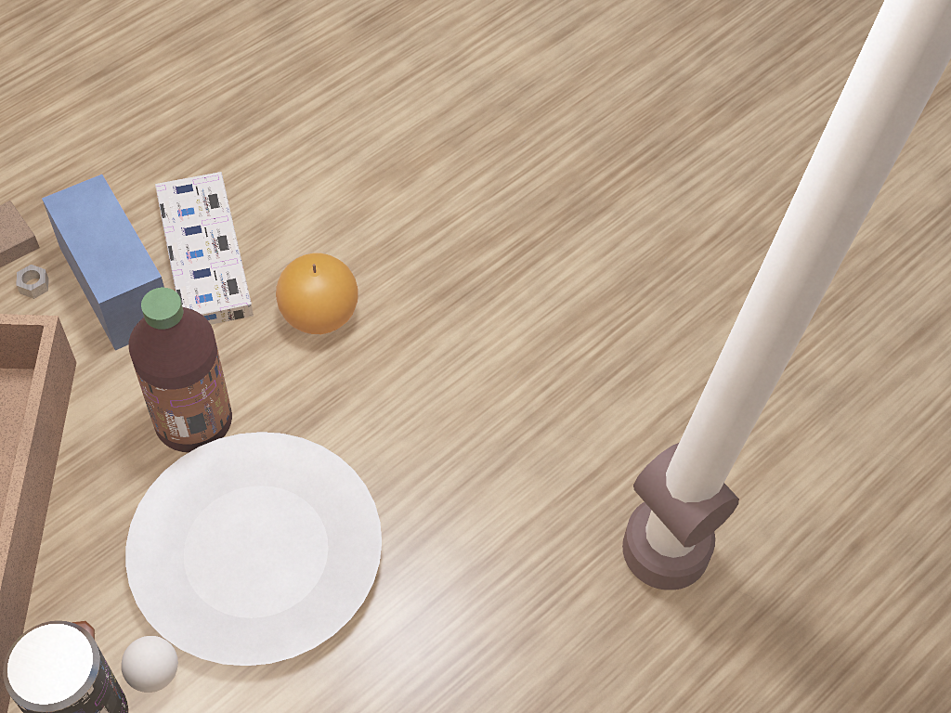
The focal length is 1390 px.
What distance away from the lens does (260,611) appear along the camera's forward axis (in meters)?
1.114

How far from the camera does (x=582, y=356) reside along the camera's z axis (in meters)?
1.258

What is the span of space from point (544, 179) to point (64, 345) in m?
0.484

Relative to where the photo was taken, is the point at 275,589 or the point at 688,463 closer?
the point at 688,463

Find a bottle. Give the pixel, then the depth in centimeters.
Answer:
(179,372), 108.8 centimeters

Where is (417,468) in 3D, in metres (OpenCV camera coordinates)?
(-0.050, 0.096, 1.192)

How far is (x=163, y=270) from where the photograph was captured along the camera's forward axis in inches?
50.91

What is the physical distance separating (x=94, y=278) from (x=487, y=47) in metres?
0.502

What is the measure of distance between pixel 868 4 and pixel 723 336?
0.481 meters

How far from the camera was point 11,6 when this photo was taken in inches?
57.78

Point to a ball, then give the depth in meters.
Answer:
(149,664), 1.049 meters

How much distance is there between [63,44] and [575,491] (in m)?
0.723

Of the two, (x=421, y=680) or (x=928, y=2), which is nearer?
(x=928, y=2)

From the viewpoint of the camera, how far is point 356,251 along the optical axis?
1.313 metres

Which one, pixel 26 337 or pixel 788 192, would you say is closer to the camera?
pixel 26 337

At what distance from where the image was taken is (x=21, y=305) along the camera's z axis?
1.267 m

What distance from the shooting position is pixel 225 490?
116.9 cm

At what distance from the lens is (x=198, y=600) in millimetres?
1116

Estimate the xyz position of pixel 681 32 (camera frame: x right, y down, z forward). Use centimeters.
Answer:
(21.9, -34.6, 148.1)
